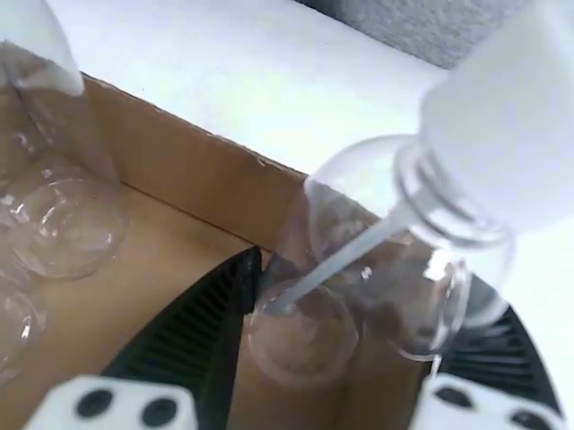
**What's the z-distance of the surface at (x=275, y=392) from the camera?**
Its depth is about 14.1cm.

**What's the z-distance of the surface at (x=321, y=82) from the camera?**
Its depth is about 22.0cm.

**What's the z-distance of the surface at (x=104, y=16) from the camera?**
Its depth is about 20.9cm.

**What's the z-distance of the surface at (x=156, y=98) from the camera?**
Its depth is about 19.2cm.

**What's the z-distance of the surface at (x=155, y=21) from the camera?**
Its depth is about 21.5cm.

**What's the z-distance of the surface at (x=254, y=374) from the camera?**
Its depth is about 14.3cm.

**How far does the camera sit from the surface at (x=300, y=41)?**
Depth: 23.2cm.

